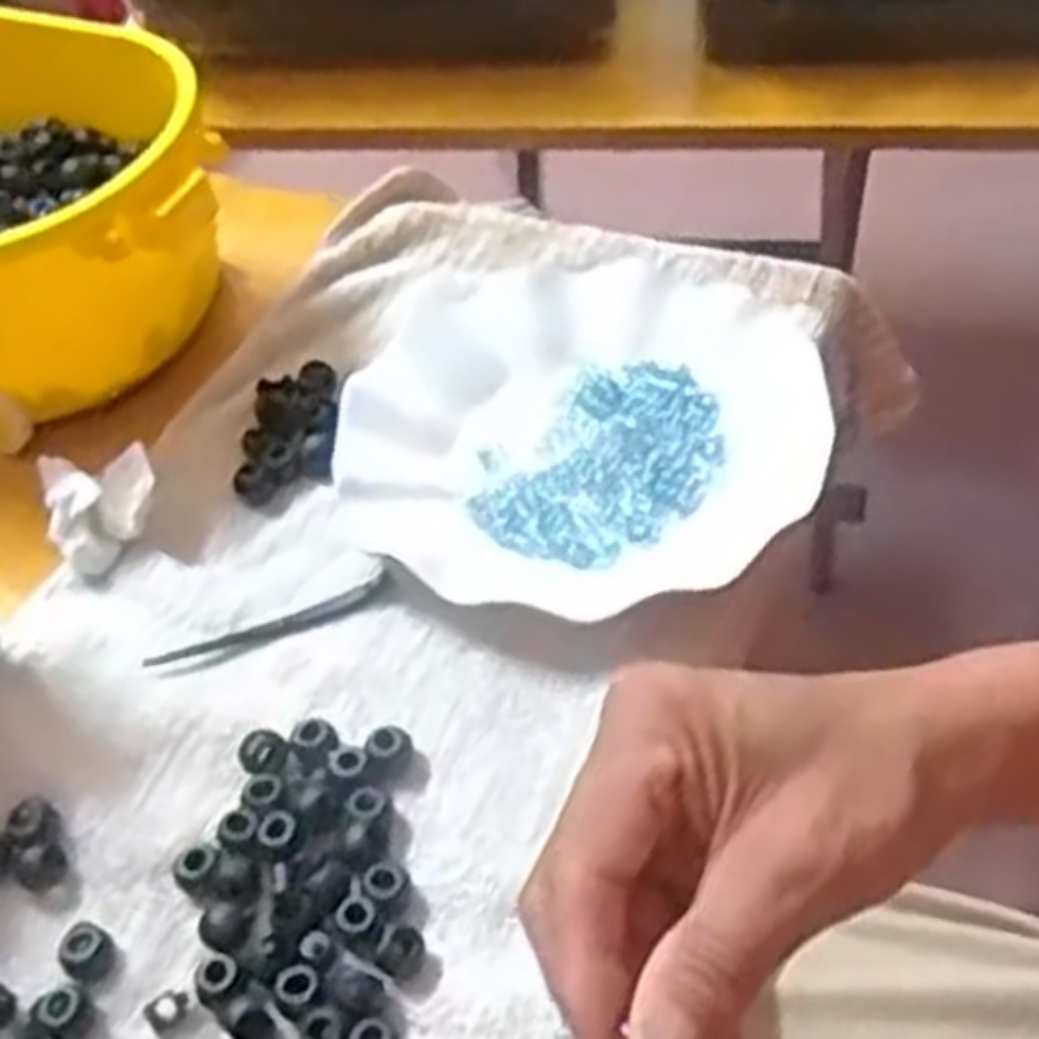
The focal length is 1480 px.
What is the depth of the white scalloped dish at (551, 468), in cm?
58.2
